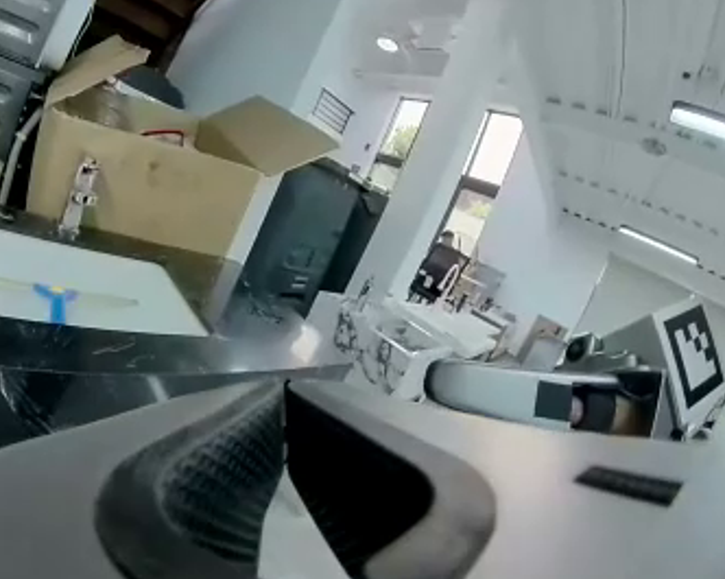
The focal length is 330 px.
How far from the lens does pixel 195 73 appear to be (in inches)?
60.04

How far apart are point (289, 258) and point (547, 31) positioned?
2374 mm

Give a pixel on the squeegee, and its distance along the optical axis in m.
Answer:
(53, 302), 0.432 m

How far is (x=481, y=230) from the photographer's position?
6128mm

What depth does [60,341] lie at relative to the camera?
277mm

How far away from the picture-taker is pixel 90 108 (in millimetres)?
610

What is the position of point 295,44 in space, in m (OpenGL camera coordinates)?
(-0.218, 0.953, -1.049)

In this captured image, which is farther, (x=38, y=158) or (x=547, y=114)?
(x=547, y=114)

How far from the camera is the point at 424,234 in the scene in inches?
68.35

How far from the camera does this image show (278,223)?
135.1cm

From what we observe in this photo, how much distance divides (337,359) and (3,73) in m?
1.050

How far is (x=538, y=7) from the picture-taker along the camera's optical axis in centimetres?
164.4

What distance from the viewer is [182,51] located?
5.646 feet

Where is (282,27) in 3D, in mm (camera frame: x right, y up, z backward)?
(-289, 1121, -1107)

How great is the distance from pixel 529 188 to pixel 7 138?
678.5 cm

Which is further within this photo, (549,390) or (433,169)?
(433,169)

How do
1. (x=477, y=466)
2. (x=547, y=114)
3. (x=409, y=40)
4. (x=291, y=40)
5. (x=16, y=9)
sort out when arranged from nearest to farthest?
(x=477, y=466) → (x=16, y=9) → (x=291, y=40) → (x=547, y=114) → (x=409, y=40)

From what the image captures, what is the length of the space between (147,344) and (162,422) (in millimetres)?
384
